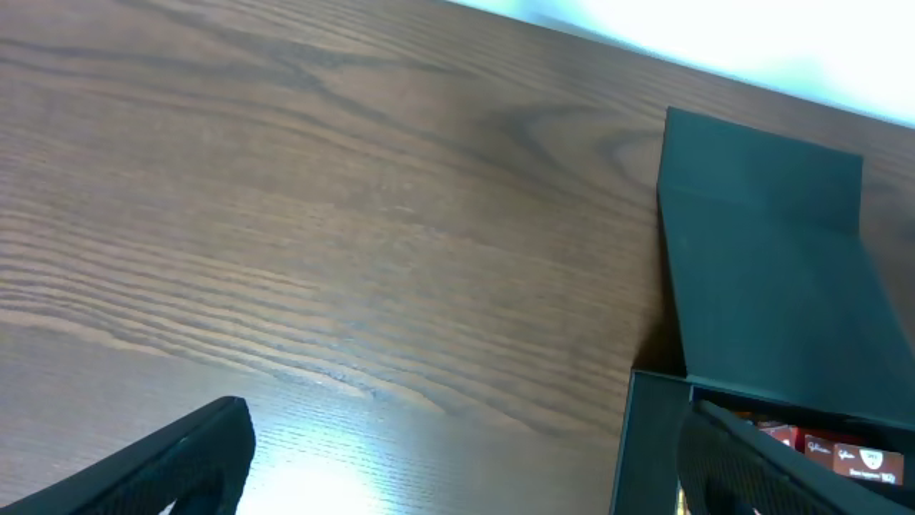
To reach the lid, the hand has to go right.
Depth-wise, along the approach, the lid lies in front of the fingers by 0.213 m.
